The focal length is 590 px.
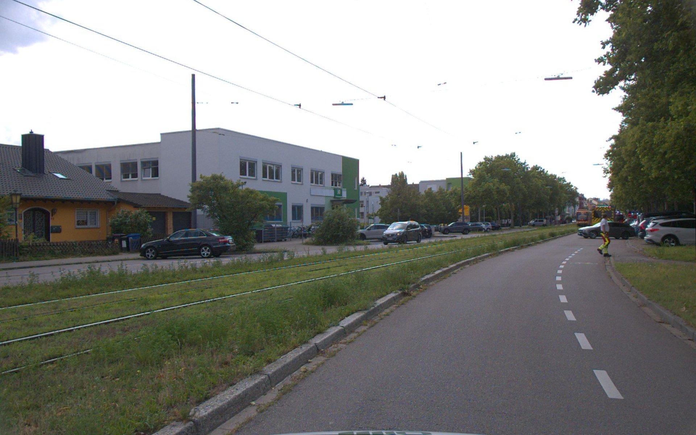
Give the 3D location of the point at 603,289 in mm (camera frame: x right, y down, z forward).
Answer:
(5248, 1519, 12301)

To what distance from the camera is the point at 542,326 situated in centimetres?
835

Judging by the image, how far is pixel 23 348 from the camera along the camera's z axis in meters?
7.33

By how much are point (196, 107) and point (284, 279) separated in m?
26.7

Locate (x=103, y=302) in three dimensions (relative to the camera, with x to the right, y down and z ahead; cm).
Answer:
(-501, 168, 1169)

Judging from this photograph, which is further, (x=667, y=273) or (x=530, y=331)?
(x=667, y=273)

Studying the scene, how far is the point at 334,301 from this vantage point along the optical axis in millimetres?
9823

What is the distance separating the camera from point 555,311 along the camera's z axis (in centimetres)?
969

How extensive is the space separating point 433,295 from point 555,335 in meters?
4.11

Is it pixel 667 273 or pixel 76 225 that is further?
pixel 76 225

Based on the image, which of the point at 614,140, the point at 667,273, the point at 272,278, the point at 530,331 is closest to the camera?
the point at 530,331

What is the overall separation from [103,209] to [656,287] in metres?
39.1

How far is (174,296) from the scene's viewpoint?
39.9 ft

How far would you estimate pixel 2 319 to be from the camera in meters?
9.62

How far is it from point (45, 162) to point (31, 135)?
1.94 m

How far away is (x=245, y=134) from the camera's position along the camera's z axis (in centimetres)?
5318

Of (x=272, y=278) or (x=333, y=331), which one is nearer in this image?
(x=333, y=331)

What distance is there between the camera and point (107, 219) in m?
42.4

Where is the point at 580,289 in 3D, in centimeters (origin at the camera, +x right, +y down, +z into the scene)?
(488, 154, 1257)

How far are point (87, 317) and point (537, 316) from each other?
7.30m

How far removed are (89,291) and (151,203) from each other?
31.0 m

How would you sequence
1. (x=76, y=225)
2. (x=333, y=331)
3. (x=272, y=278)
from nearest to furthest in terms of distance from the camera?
(x=333, y=331) < (x=272, y=278) < (x=76, y=225)

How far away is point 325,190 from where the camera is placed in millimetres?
67243
